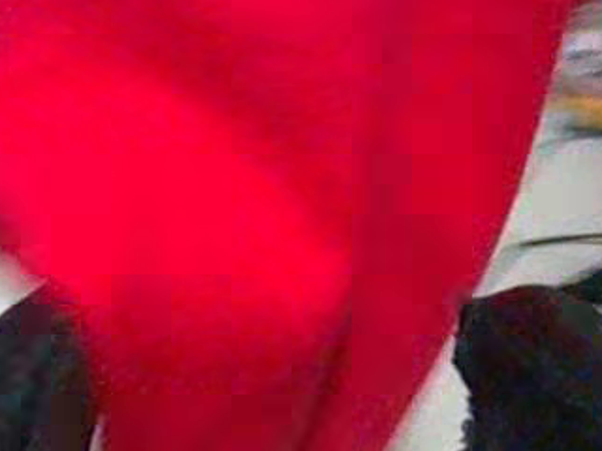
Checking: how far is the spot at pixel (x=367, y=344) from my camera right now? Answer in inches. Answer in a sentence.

The estimated depth of the spot at pixel (x=367, y=344) from the camera is 4.2 inches.

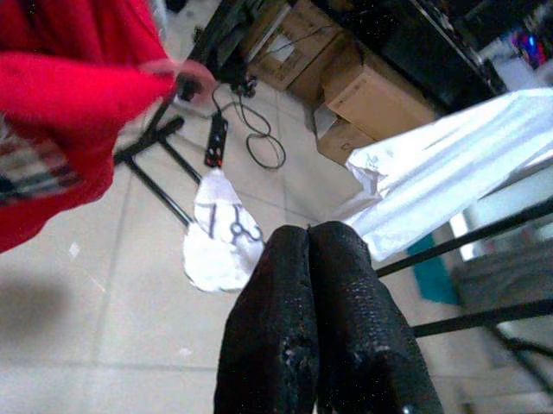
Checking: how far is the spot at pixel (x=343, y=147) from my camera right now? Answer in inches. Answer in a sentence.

The estimated depth of the spot at pixel (x=343, y=147) from the camera is 61.3 inches.

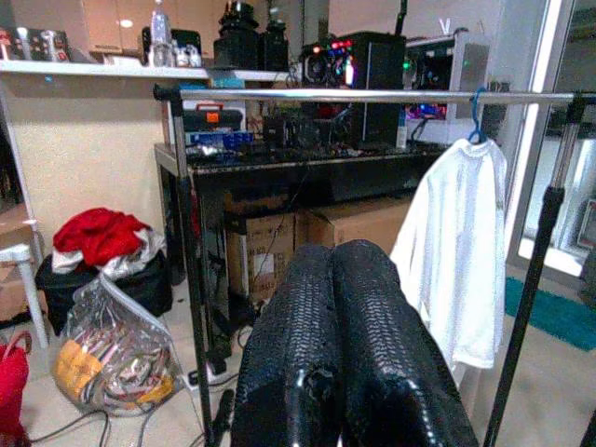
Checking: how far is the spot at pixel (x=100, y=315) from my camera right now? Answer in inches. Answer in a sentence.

The estimated depth of the spot at pixel (x=100, y=315) from the camera is 48.6 inches.

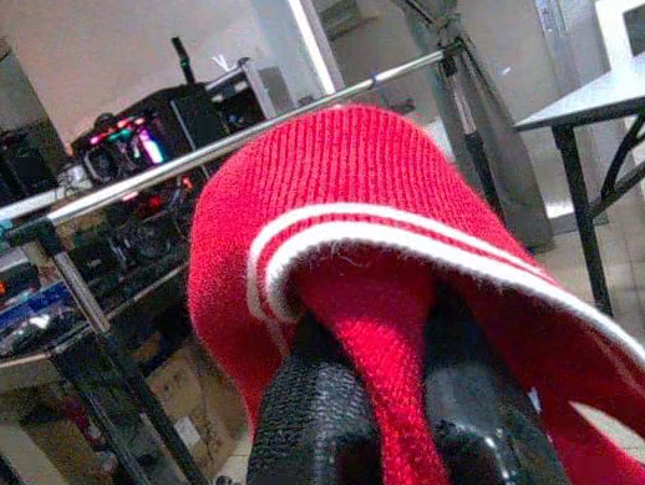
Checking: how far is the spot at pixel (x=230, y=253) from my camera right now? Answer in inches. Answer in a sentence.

The estimated depth of the spot at pixel (x=230, y=253) from the camera is 3.0 inches.

